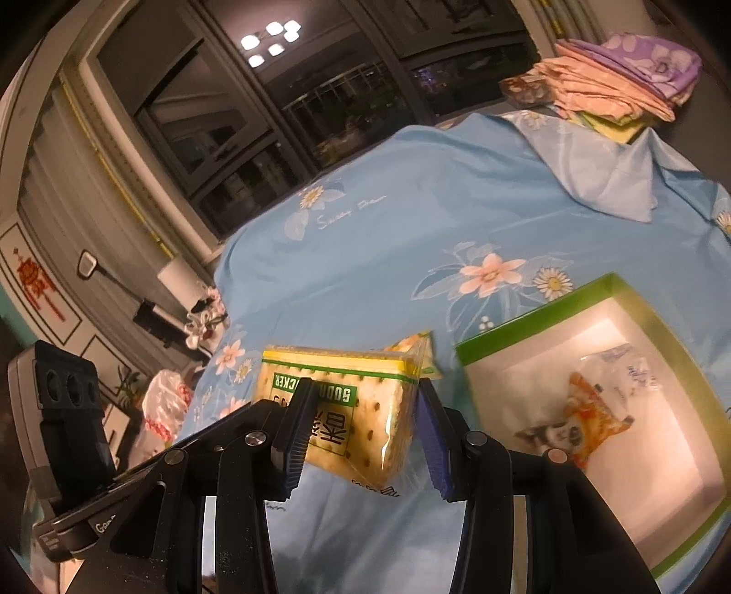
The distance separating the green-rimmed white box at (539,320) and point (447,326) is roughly 15.0 centimetres.
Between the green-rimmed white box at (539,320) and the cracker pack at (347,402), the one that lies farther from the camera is the green-rimmed white box.
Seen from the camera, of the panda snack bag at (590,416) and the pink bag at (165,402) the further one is the pink bag.
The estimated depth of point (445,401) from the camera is 29.6 centimetres.
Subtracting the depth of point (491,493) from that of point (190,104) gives 86.7 centimetres.
